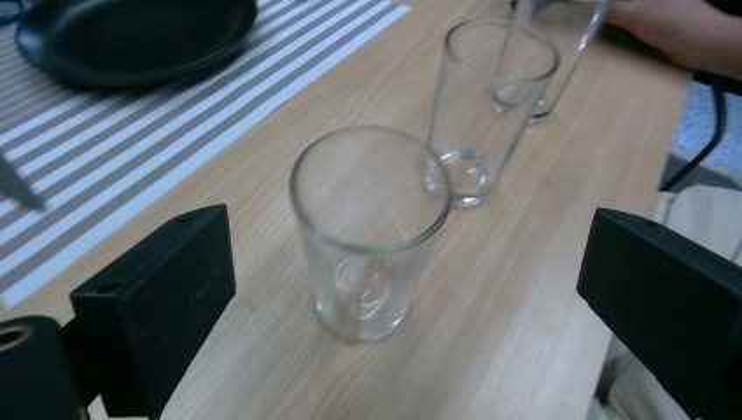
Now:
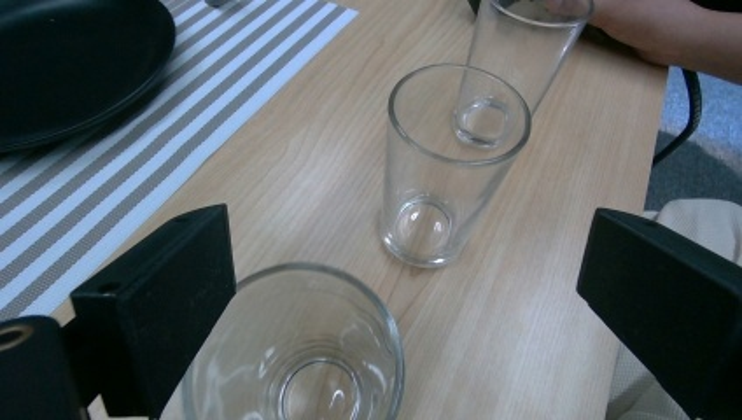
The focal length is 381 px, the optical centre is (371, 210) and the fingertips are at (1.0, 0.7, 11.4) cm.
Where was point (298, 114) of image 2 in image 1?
[355, 81]
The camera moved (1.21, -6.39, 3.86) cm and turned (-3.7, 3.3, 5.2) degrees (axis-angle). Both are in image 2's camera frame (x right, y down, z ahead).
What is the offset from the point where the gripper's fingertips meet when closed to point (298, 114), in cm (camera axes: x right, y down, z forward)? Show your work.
In image 1: (355, 81)
Lens distortion: small
Corrected for the turn = (355, 81) rotated by (3.7, -3.3, -5.2) degrees = (319, 55)
Shift in y = 55 − 114 = -59 px
Pixels from centre = 55 − 210 = -155 px
Depth = (focal length × move down − pixels from centre × move ahead) / shift = (381 × (-6.39) − (-155) × 3.86) / (-59) = (-2434.59 − (-598.3)) / (-59) = -1836.29 / (-59) = 31.1 cm
Right of the camera = (x − centre x) × depth / focal length = (298 − 371) × 31.1 / 381 = -6.0 cm
Down from the camera = (y − centre y) × depth / focal length = (114 − 210) × 31.1 / 381 = -7.8 cm
From the fingertips = (right, down, depth) − fingertips = (-6.0, -7.8, 31.1) − (1.0, 0.7, 11.4) = (-7.0, -8.5, 19.7) cm
Between the fingers? no
